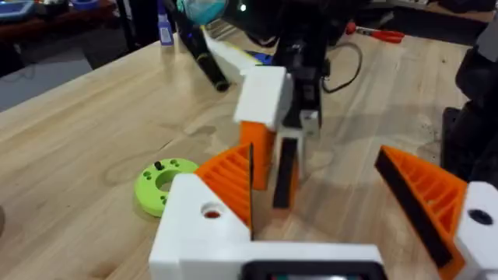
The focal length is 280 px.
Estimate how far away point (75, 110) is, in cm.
52.4
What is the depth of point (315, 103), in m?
0.286
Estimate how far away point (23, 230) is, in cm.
33.2
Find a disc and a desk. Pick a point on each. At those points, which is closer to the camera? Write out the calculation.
Disc: at (162, 184), depth ≈ 38.0 cm
Desk: at (92, 133), depth ≈ 47.2 cm
Comparison: 38.0 < 47.2
Answer: disc
